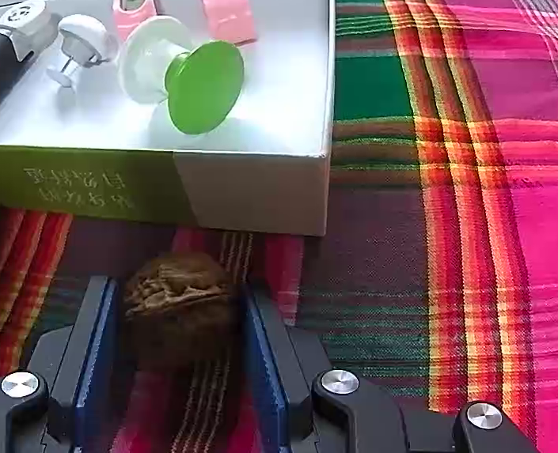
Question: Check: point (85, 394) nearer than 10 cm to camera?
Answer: yes

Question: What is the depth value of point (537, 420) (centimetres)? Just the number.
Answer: 10.7

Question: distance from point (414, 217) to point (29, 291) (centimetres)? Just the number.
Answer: 12.0

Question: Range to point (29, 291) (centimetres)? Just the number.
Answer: 13.7

